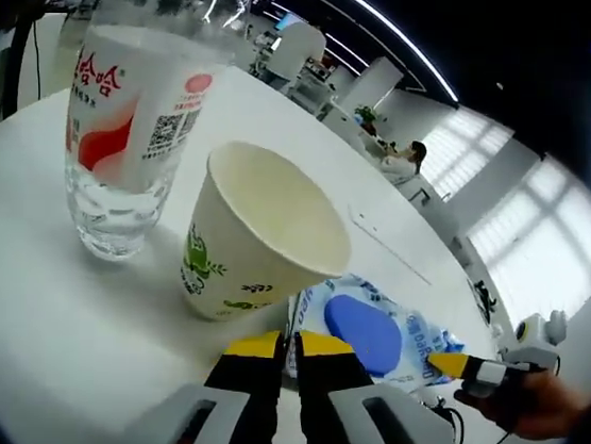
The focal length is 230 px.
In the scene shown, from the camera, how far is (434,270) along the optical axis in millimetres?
539

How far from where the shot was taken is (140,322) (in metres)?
0.090

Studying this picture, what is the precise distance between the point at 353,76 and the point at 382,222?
6.575m

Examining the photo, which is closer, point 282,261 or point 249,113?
point 282,261

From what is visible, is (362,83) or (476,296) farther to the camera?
(362,83)

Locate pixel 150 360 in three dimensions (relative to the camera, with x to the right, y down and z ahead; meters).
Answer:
(-0.073, 0.069, 0.080)

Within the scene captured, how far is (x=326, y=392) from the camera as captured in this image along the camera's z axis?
5.7 cm

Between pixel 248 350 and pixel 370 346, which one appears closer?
pixel 248 350

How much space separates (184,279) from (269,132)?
0.330 metres

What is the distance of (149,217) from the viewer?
9.4cm

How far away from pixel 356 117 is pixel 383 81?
9.516ft

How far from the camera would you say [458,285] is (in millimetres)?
722

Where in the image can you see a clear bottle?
(133, 117)

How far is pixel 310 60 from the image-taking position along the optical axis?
6.691 feet

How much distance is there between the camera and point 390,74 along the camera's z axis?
4631mm

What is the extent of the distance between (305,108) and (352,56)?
13.917 feet

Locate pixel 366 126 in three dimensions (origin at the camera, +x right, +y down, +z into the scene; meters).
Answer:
(1.135, -1.539, 3.258)

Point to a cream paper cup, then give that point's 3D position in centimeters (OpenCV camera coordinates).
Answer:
(250, 234), at (-1.4, 0.4, 6.8)

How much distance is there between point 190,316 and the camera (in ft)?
0.366
